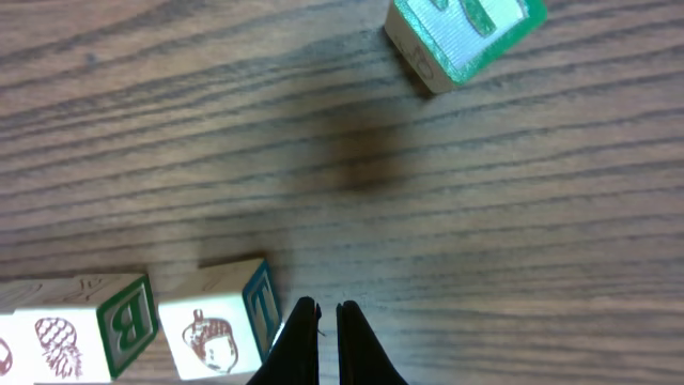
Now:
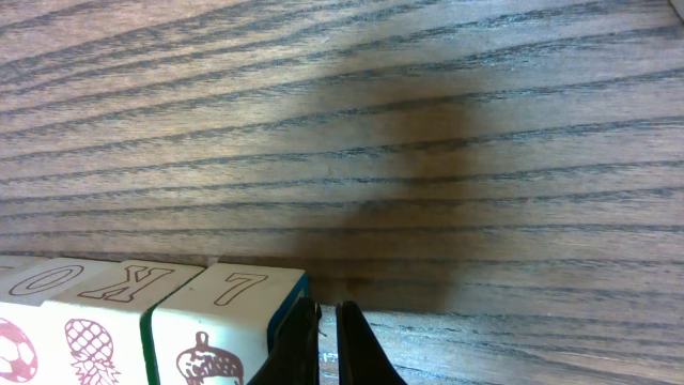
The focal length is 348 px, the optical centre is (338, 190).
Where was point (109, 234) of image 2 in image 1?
[62, 256]
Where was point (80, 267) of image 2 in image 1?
[39, 285]
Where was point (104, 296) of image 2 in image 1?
[65, 301]
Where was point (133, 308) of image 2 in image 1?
[90, 305]
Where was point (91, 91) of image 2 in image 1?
[40, 145]
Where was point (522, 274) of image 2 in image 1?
[366, 252]
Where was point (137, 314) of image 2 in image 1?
[93, 309]
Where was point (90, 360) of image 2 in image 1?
[57, 349]
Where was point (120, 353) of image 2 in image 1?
[82, 339]
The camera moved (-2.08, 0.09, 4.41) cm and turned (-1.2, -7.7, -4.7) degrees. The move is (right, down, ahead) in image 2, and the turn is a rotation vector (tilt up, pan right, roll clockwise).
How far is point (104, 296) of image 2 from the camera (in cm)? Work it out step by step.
Same point in image 1: (65, 301)
Lens distortion: small
Corrected for the turn = (65, 301) rotated by (1.2, 7.7, 4.7) degrees = (128, 265)
Shift in y = 265 - 296 = -31 px
Pixels from centre = 265 - 190 = 75 px
Depth = (focal length * move down - pixels from centre * move ahead) / shift = (348 * 0.09 - 75 * 4.41) / (-31) = (31.32 - 330.75) / (-31) = -299.43 / (-31) = 9.7 cm
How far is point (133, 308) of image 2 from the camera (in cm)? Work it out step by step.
Same point in image 1: (90, 305)
Lens distortion: small
Corrected for the turn = (90, 305) rotated by (1.2, 7.7, 4.7) degrees = (149, 271)
Shift in y = 271 - 308 = -37 px
Pixels from centre = 271 - 190 = 81 px
Depth = (focal length * move down - pixels from centre * move ahead) / shift = (348 * 0.09 - 81 * 4.41) / (-37) = (31.32 - 357.21) / (-37) = -325.89 / (-37) = 8.8 cm
